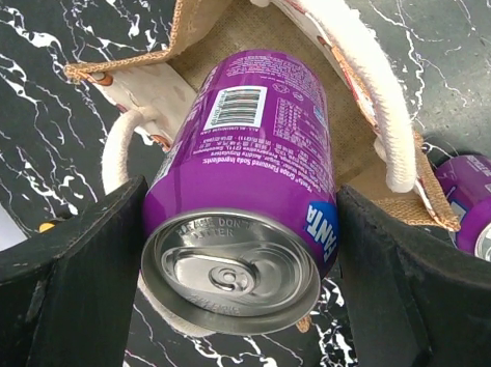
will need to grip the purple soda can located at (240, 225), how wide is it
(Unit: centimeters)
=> 5.7 cm
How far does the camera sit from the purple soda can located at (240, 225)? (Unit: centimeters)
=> 10.7 cm
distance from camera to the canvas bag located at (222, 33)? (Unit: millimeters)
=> 372 mm
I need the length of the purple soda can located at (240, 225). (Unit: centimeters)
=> 11.4 cm
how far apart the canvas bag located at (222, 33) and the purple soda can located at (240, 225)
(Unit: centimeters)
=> 29.0 cm
